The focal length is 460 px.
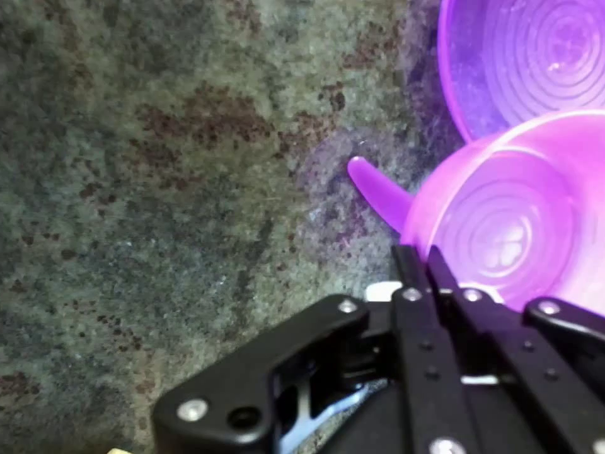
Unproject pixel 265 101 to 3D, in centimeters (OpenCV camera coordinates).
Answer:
(-1.8, -6.2, 23.1)

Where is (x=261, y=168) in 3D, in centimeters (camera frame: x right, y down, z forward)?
(-2.1, -3.0, 23.6)

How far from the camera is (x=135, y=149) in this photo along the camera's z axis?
8.75 inches

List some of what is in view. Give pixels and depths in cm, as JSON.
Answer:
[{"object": "bowl", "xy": [553, 221], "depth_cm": 20.4}]

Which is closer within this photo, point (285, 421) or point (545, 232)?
point (285, 421)

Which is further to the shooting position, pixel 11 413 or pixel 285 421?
pixel 11 413

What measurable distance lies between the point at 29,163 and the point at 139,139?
4.8cm

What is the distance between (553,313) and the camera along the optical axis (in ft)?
0.374

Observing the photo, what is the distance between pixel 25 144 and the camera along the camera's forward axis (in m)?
0.212

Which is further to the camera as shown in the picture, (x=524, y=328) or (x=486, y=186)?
(x=486, y=186)

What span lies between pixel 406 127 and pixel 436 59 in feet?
0.130

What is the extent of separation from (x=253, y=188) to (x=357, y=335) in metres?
0.134

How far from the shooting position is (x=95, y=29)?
0.689ft

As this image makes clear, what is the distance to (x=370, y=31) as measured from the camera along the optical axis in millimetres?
237

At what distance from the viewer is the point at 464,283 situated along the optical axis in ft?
0.676

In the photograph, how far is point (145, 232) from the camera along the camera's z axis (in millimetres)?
230

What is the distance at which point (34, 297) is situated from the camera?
0.224 meters

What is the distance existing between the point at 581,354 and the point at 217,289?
175mm
